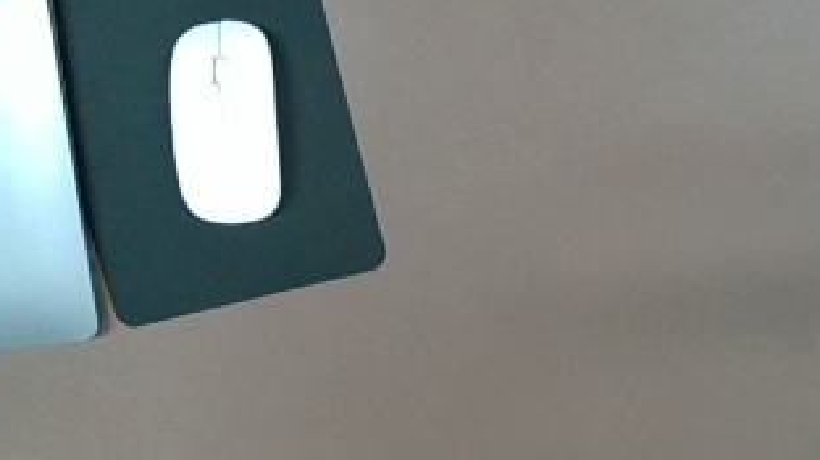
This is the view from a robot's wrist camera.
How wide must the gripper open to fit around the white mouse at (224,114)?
5.7 centimetres
